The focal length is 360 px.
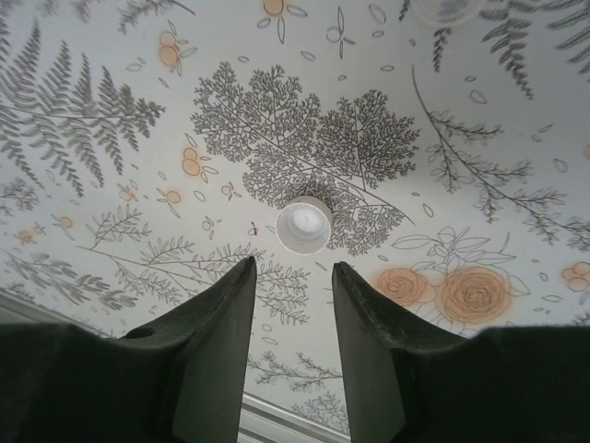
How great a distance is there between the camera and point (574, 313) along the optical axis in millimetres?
198

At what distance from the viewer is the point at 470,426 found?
38mm

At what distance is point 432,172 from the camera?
0.184 m

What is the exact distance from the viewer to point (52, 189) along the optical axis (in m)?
0.240

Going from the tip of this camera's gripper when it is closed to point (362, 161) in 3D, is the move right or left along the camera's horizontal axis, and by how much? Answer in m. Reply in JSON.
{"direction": "right", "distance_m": 0.036}

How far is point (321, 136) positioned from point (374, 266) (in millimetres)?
81

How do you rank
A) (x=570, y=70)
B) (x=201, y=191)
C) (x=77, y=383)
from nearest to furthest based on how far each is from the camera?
(x=77, y=383) → (x=570, y=70) → (x=201, y=191)

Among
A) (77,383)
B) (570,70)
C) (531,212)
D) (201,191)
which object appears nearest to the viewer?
(77,383)

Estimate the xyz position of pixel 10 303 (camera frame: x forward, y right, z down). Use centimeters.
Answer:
(29.9, -23.9, 6.9)

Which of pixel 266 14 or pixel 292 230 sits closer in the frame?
pixel 266 14

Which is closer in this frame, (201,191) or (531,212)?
(531,212)

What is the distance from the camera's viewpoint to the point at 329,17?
0.545 feet

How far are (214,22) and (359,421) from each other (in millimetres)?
180

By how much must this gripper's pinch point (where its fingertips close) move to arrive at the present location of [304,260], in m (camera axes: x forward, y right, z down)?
(0.071, 0.007, 0.005)

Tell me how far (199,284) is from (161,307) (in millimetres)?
41

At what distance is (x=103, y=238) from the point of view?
0.812 ft

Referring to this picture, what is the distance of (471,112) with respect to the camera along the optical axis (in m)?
0.169

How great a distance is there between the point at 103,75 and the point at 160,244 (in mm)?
105

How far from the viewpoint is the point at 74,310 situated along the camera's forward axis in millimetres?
284

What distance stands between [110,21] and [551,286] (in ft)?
0.900

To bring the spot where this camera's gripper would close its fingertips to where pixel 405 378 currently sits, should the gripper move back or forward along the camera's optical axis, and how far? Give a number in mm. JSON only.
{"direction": "back", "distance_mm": 99}

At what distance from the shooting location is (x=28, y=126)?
0.224 metres

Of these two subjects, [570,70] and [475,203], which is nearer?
[570,70]

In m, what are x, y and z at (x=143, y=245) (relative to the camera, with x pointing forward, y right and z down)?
(0.243, -0.103, 0.017)

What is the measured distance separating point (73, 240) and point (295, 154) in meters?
0.175

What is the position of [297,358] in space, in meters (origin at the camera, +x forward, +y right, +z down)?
(0.254, 0.000, 0.097)

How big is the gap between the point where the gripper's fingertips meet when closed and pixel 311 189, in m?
0.064
